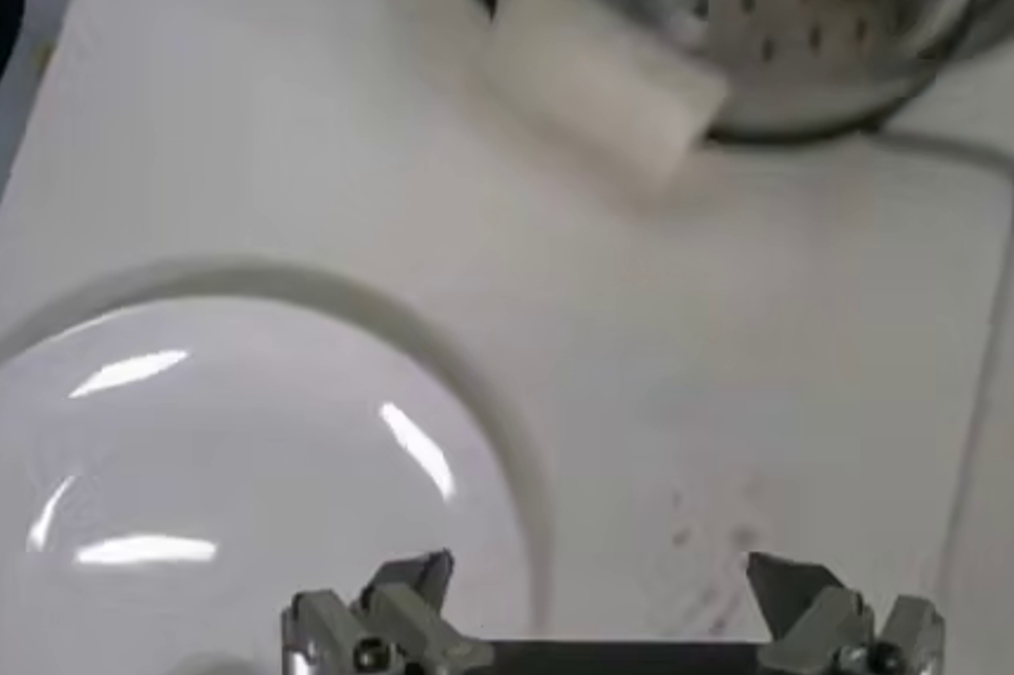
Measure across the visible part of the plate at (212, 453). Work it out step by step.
Actual size ≈ 18.3 cm
Edge pixels: (68, 332), (207, 667)
Apparent size = √((207 − 68)² + (667 − 332)²) = 363 px
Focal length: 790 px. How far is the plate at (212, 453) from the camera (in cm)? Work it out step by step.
Distance = focal length × actual size ÷ apparent size = 790 × 18.3 ÷ 363 = 39.8 cm
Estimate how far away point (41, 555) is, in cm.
38.7
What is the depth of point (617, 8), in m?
0.268
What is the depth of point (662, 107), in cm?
27.9
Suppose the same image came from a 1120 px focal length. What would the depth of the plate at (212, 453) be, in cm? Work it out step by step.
Distance = focal length × actual size ÷ apparent size = 1120 × 18.3 ÷ 363 = 56.5 cm
